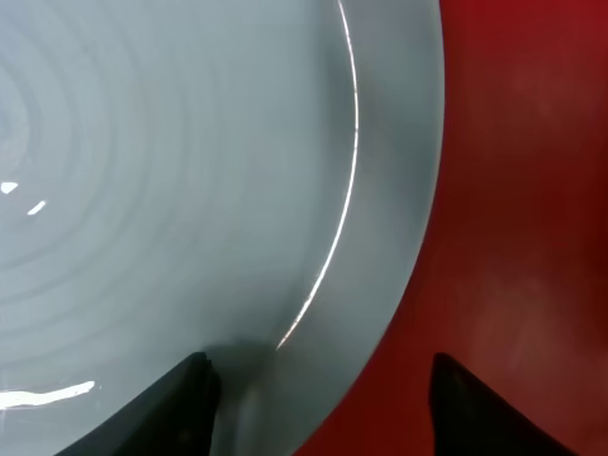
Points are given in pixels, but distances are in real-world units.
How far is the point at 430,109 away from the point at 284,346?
0.066 meters

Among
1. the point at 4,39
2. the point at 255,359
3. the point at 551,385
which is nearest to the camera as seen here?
the point at 4,39

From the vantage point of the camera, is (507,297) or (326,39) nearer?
(326,39)

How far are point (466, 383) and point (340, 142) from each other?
0.186ft

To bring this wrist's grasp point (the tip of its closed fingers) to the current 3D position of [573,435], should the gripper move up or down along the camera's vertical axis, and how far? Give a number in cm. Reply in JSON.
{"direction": "down", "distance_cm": 3.4}

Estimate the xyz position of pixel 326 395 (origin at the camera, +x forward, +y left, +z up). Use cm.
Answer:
(10.2, -0.6, -4.2)

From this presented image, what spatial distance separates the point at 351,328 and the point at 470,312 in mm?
38

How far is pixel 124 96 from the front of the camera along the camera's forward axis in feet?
0.278

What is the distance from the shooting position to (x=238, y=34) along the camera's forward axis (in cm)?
8.6

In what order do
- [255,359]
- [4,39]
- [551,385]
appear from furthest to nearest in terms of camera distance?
1. [551,385]
2. [255,359]
3. [4,39]

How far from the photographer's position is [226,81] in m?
0.088

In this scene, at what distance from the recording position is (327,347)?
0.330ft

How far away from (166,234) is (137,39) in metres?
0.040

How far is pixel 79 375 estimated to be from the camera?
94mm

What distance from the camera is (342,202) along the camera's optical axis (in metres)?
0.096

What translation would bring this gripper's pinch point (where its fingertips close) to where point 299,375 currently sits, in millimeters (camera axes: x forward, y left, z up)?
(6, 5, -2)

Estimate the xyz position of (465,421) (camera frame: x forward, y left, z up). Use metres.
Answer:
(0.070, -0.028, -0.034)

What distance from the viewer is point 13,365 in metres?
0.092

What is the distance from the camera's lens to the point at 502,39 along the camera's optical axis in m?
0.101

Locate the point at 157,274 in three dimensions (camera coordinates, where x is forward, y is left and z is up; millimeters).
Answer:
(93, 32, -10)

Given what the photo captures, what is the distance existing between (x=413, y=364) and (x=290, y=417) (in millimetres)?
37

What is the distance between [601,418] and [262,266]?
126mm

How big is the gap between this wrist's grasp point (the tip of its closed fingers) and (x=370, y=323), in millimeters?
17

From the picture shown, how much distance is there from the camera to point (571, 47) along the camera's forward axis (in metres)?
0.105

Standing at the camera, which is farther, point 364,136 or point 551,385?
point 551,385

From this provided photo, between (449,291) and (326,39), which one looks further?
(449,291)

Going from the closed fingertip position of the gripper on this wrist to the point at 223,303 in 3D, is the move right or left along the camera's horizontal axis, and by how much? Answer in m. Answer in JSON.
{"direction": "left", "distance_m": 0.022}
